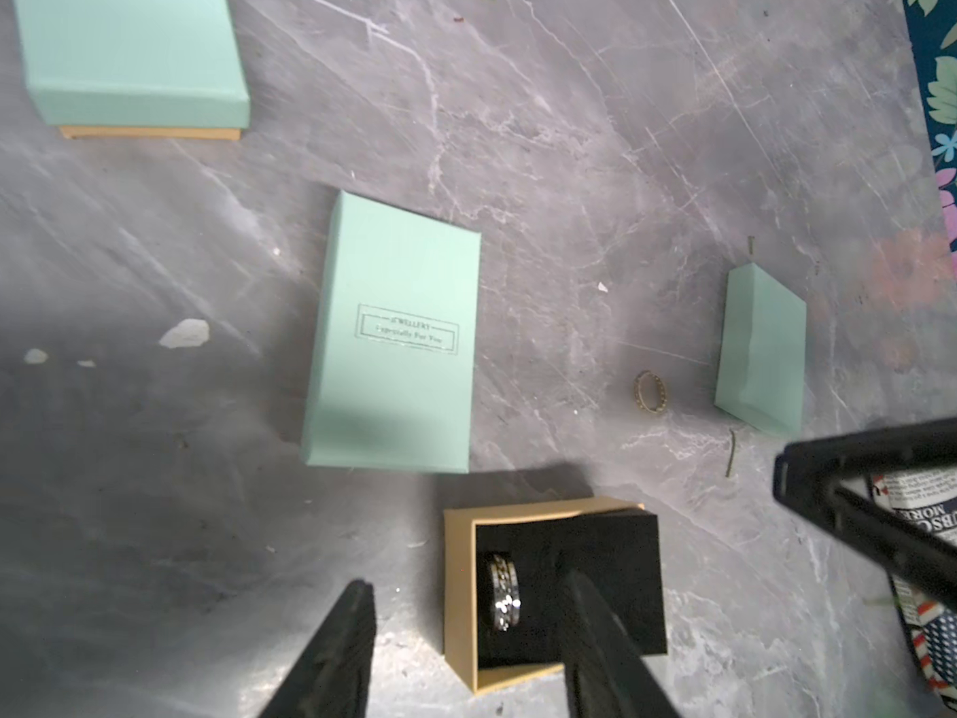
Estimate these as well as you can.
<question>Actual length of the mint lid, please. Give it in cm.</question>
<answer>Around 8.3cm, longest side.</answer>
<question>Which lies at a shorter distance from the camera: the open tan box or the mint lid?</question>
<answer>The open tan box is nearer.</answer>
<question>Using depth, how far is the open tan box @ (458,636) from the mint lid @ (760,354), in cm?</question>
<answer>That's roughly 20.6cm.</answer>
